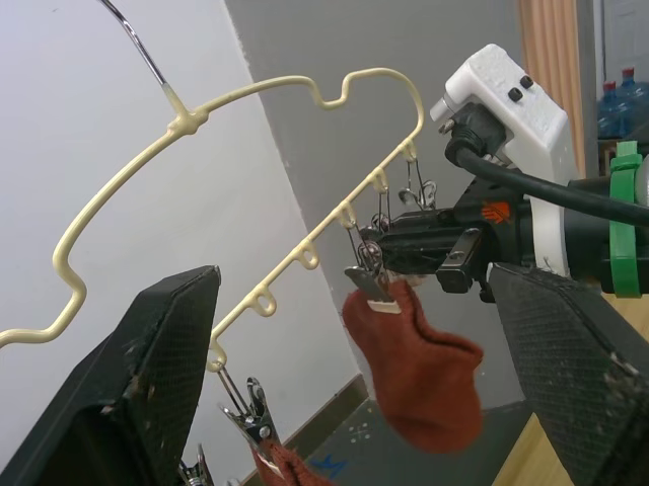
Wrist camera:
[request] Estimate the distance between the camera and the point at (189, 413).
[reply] 79mm
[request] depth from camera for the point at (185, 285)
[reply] 84mm
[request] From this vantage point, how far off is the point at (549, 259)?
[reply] 177mm
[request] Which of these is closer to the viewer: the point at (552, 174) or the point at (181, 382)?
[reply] the point at (181, 382)
